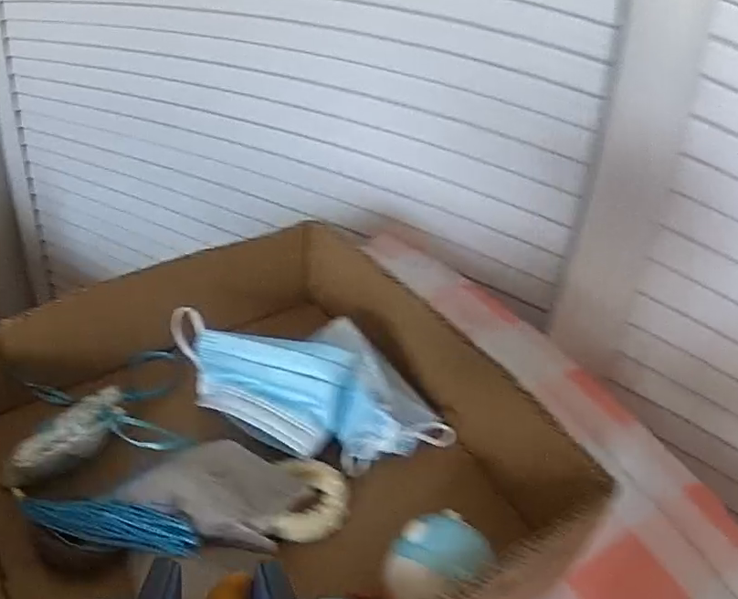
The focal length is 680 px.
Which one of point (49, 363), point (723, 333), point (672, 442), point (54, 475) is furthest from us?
point (672, 442)

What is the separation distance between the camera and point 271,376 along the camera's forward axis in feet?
1.09

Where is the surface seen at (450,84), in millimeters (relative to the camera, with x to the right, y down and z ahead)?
(64, -156, 478)

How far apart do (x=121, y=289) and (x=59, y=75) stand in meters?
0.47

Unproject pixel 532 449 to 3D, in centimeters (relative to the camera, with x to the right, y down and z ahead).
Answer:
(8.0, 6.8, 31.6)

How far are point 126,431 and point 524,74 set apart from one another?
0.34m

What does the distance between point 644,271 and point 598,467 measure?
187 millimetres

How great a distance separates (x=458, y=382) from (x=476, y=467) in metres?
0.05

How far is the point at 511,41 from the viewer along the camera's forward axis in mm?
437

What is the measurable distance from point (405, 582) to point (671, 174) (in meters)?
0.28

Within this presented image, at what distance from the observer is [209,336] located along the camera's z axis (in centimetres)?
34.4

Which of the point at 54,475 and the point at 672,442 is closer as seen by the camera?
the point at 54,475

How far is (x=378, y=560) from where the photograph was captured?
299 millimetres

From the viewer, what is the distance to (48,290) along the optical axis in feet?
3.07

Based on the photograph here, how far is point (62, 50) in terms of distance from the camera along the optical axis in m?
0.68

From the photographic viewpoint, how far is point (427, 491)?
33.6 cm

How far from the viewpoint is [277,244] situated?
1.370ft

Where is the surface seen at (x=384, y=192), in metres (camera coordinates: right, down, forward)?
(0.014, -0.087, 0.555)

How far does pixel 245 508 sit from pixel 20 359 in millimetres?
162

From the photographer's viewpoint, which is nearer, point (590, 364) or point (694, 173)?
point (694, 173)

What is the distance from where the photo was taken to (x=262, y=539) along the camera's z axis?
282mm

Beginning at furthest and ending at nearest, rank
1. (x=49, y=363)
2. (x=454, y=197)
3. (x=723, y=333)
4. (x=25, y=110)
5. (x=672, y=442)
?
1. (x=25, y=110)
2. (x=454, y=197)
3. (x=672, y=442)
4. (x=723, y=333)
5. (x=49, y=363)

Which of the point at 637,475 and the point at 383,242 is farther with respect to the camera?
the point at 383,242
